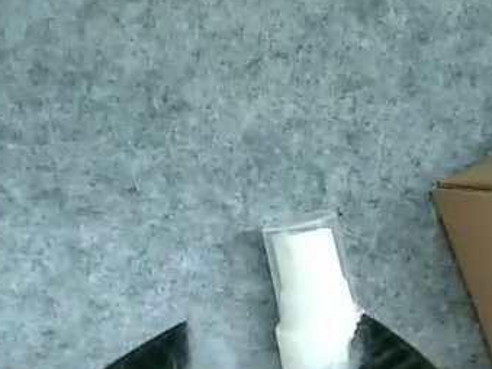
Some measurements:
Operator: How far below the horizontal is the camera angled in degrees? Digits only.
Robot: 75
